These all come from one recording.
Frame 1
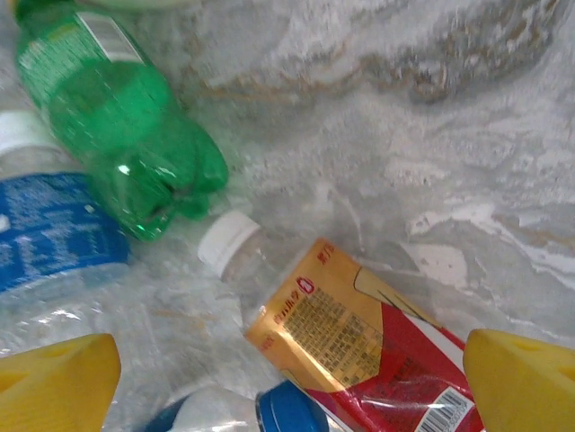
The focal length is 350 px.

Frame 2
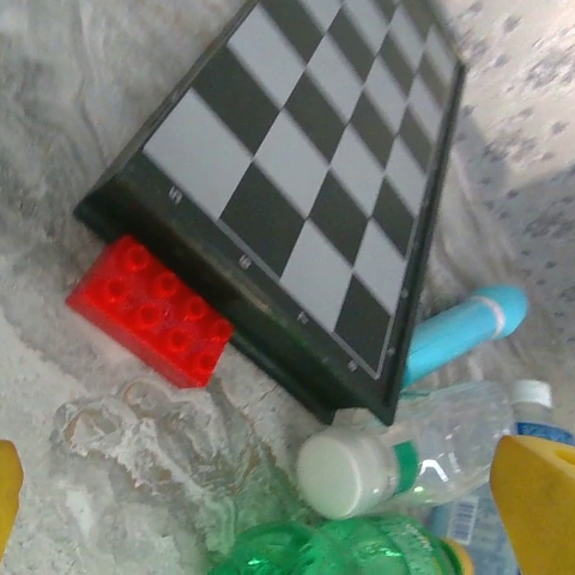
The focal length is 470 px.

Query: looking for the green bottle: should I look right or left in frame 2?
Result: right
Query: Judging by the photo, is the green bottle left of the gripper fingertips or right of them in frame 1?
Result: left
